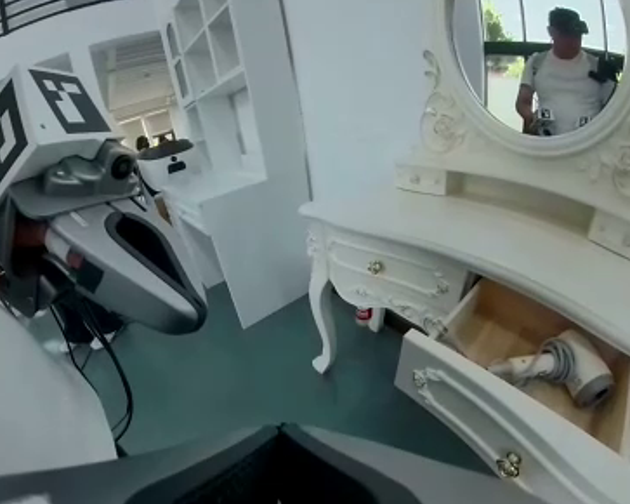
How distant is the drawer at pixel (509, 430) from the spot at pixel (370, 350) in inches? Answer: Roughly 41.4 inches.
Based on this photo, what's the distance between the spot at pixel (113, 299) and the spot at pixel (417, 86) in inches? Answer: 40.4 inches
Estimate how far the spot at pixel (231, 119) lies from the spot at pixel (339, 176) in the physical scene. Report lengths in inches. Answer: Close to 40.6 inches.
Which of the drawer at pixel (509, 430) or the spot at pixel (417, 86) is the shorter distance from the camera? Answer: The drawer at pixel (509, 430) is in front.
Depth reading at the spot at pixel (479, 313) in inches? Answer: 19.9 inches from the camera.
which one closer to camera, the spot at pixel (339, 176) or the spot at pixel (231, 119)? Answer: The spot at pixel (339, 176) is closer to the camera.
